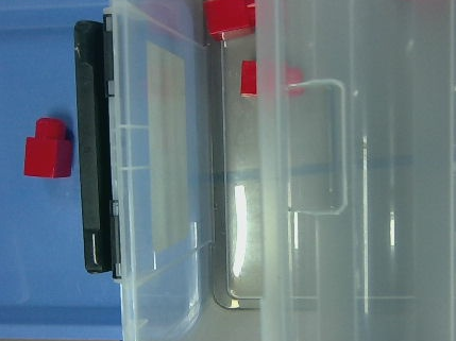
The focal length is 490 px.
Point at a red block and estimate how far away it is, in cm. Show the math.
Position in the image: (48, 151)
Opposite edges: (46, 176), (51, 118)
Span in pixels = sqrt((51 - 46)^2 + (176 - 118)^2) = 58 px
True span ≈ 5.6 cm
Distance from the camera = focal length * true span / span in pixels = 490 * 5.6 / 58 = 47.3 cm
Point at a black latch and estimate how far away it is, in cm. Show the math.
Position in the image: (93, 35)
Opposite edges: (92, 22), (101, 271)
Span in pixels = sqrt((101 - 92)^2 + (271 - 22)^2) = 249 px
True span ≈ 15.5 cm
Distance from the camera = focal length * true span / span in pixels = 490 * 15.5 / 249 = 30.5 cm
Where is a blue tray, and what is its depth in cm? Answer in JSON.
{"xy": [12, 278], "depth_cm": 49.1}
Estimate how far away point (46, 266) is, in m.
0.49
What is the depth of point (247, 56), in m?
0.45
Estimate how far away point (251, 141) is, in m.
0.46
